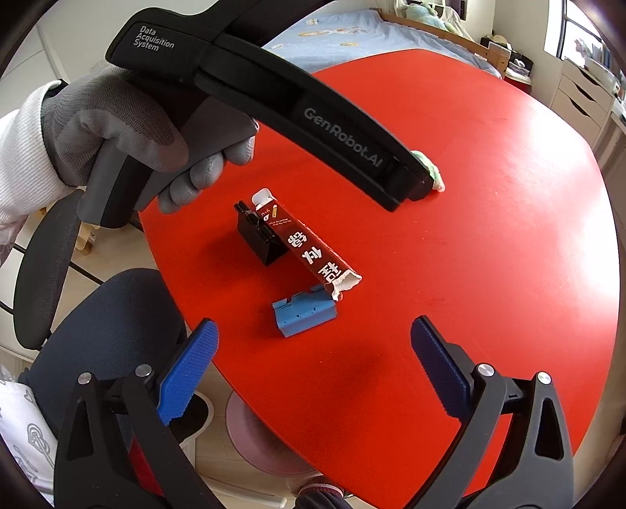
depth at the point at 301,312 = 12 centimeters
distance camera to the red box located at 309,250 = 14 centimeters
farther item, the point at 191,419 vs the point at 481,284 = the point at 191,419
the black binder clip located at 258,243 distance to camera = 15 centimeters
